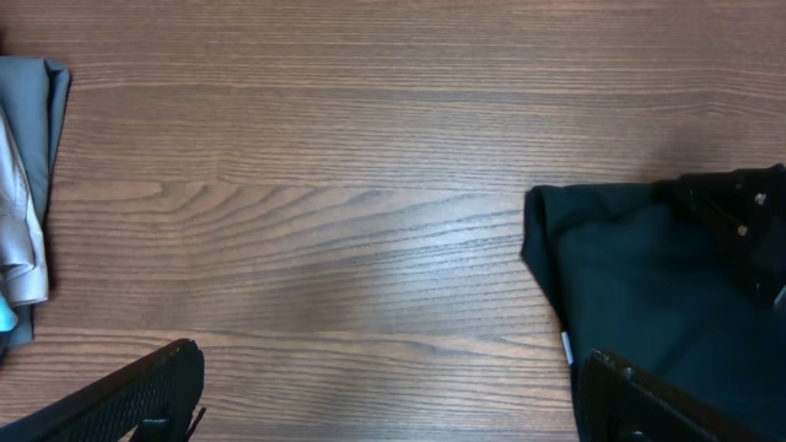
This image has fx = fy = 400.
TCP lateral offset to the dark fabric at column 651, row 302 = right by 20.4 cm
jaw tips to the dark fabric at column 651, row 302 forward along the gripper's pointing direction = 18.4 cm
